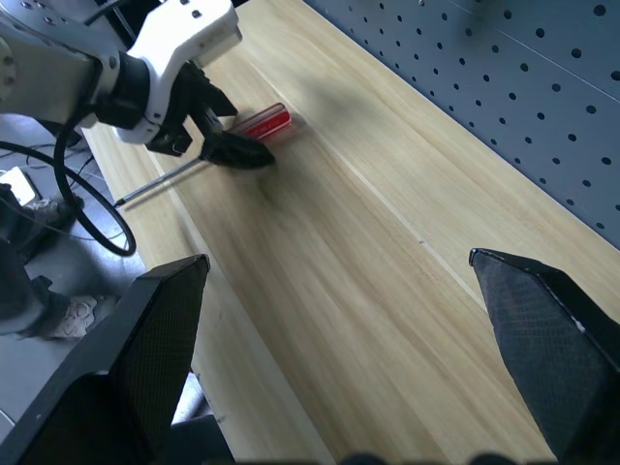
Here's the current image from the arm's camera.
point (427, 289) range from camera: 27.2cm
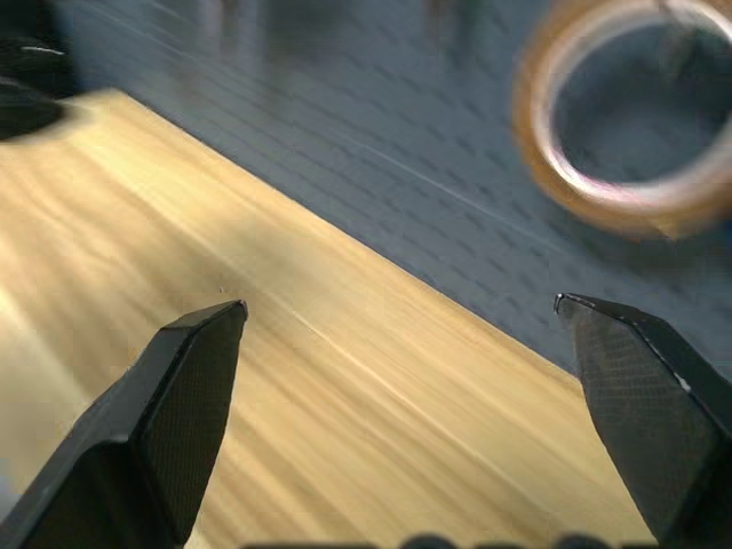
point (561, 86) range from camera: 20.4cm
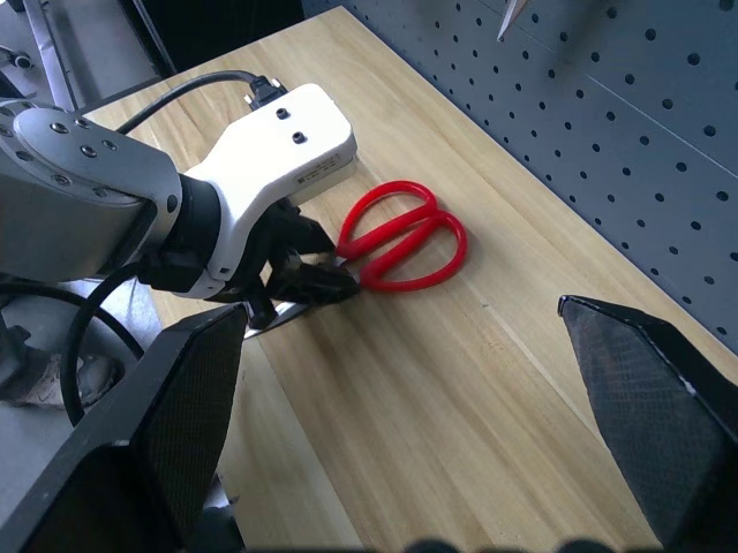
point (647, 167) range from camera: 25.7cm
